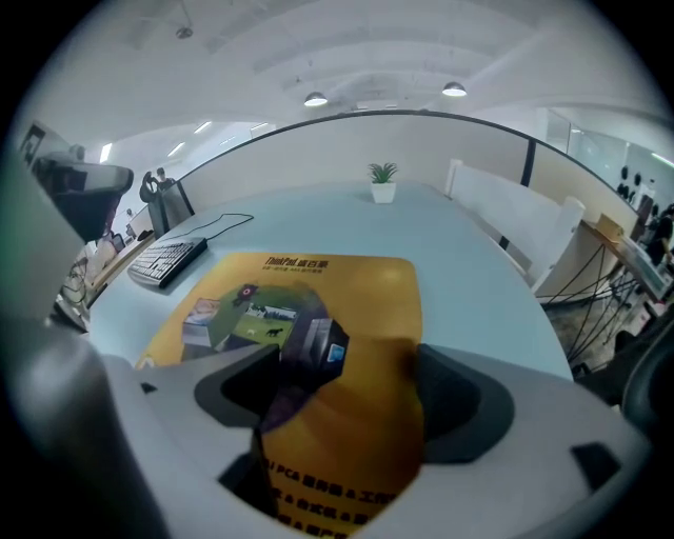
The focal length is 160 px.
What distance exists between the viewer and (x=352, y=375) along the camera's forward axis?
0.093 metres

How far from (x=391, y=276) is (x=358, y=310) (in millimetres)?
53

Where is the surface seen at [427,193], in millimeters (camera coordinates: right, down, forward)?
(242, -212, 405)

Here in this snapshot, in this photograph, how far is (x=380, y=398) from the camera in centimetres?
8.0

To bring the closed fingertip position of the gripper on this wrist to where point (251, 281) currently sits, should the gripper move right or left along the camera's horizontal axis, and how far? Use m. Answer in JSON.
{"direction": "left", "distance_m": 0.105}

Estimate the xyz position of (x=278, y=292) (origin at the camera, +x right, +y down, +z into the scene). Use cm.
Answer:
(-6.8, 2.7, 15.7)

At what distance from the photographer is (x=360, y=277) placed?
0.163m

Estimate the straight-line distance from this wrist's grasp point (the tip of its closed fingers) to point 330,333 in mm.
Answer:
12

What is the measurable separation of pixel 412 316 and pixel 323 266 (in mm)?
109

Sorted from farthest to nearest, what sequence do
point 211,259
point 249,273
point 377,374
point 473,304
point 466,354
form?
point 211,259
point 249,273
point 473,304
point 377,374
point 466,354

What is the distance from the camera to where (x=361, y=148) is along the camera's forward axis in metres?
0.498

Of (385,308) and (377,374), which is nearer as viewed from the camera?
(377,374)

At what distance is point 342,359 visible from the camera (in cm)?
10.2

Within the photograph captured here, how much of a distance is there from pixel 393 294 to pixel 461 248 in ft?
0.449

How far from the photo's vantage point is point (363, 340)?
111mm

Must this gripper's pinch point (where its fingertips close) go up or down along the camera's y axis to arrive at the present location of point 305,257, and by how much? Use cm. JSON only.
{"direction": "up", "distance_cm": 6.4}

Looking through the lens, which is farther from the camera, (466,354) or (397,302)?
(397,302)

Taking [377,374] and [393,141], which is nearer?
[377,374]

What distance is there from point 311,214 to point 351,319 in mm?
275

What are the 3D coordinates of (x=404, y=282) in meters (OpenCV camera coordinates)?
(0.061, 0.017, 0.151)

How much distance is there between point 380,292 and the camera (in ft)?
0.478

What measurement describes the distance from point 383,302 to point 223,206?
814mm

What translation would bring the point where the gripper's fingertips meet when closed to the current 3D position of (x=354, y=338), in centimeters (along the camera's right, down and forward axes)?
(1.5, 0.2, 0.7)

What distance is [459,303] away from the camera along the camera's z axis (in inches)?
5.01

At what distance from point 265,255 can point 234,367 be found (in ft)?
0.621

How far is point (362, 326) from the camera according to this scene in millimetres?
120

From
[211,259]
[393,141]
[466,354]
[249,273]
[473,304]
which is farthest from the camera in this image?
[393,141]
